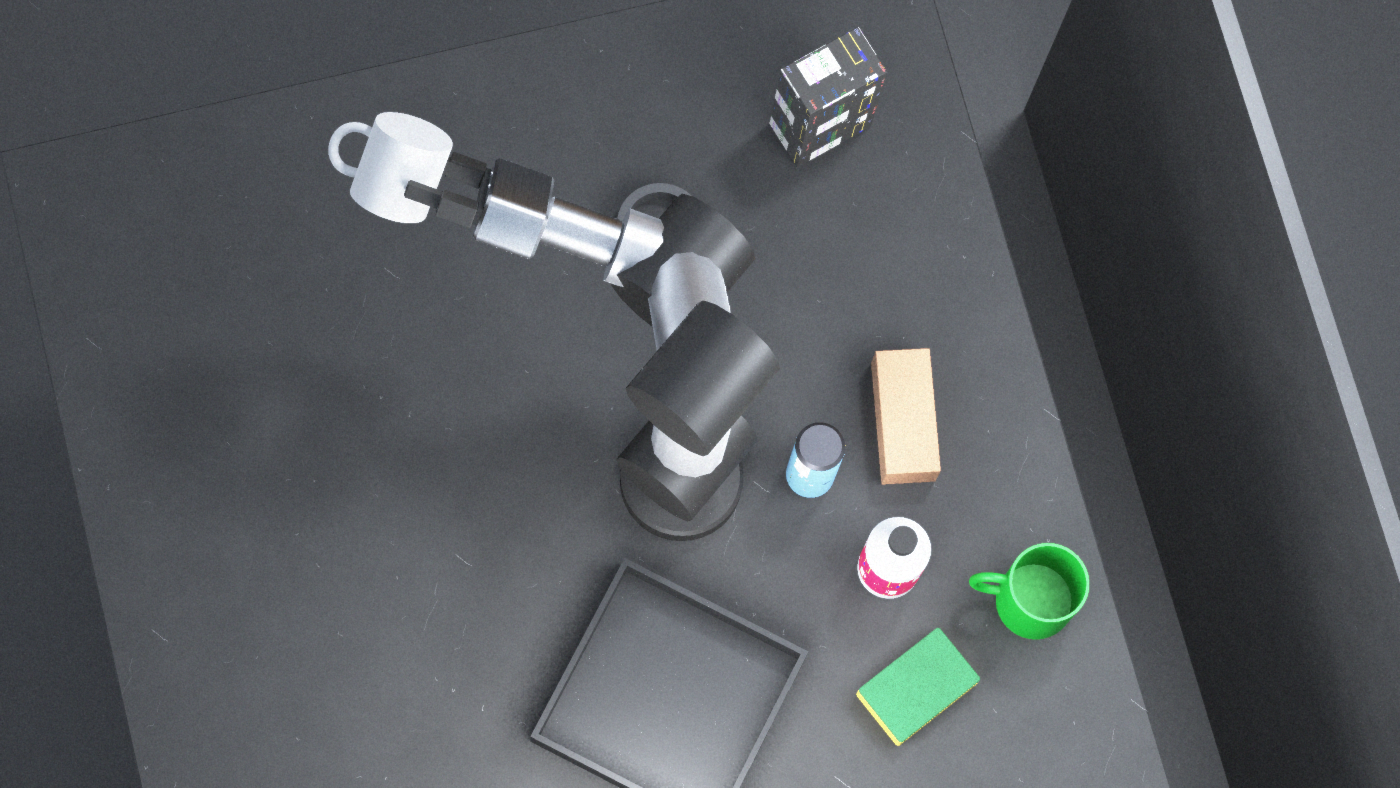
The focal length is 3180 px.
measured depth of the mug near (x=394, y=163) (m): 3.11
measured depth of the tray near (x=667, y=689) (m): 3.40
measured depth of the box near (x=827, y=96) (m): 3.40
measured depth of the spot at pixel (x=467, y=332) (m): 3.50
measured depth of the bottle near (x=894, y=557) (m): 3.33
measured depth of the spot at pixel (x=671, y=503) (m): 3.31
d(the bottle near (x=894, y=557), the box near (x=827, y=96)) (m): 0.50
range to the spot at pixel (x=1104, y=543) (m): 4.25
